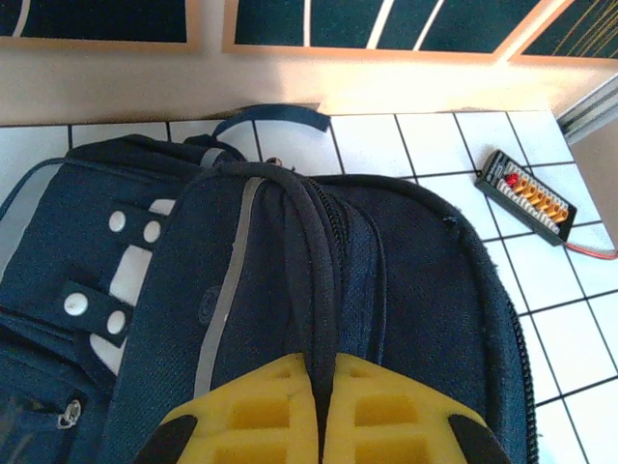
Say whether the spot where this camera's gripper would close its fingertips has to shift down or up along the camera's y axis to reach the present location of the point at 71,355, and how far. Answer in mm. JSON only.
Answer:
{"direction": "down", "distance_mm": 48}

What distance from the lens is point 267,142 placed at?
46.3cm

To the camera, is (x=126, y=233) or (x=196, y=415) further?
(x=126, y=233)

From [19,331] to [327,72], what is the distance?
37.0 cm

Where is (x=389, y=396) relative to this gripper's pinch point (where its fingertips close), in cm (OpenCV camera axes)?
(1.4, -0.4, -2.3)

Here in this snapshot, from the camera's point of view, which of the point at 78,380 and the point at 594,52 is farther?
the point at 594,52

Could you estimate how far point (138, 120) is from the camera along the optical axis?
1.405 feet

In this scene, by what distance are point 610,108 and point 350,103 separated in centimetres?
42.2

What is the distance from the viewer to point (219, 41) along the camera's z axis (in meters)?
0.352

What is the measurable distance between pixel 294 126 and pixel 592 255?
456 mm

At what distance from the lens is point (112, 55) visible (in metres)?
0.341

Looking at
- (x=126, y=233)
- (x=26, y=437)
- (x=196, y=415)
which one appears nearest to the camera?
(x=196, y=415)

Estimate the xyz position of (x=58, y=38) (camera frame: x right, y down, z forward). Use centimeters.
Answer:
(-20.6, -16.3, 31.4)

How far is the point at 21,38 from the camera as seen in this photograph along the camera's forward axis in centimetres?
30.7

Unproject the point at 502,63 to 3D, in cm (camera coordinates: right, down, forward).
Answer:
(24.6, -21.5, 47.6)

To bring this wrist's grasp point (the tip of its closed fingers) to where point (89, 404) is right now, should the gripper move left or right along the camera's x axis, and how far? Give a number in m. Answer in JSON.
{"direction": "left", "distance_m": 0.150}

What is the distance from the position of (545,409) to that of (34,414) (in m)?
0.502

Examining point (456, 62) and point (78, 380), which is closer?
point (78, 380)

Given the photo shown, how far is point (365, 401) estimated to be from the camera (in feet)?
0.232

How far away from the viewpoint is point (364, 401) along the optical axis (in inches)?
2.78

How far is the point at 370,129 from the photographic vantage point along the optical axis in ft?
1.675

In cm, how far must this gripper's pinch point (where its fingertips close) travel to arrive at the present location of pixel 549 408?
47.8

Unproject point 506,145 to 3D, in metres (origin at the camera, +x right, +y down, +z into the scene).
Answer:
(0.298, -0.133, 0.568)

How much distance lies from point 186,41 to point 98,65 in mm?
84

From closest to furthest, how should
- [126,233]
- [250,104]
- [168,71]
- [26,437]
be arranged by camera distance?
[26,437]
[126,233]
[168,71]
[250,104]

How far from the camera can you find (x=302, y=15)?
1.133 feet

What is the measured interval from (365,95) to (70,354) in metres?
0.410
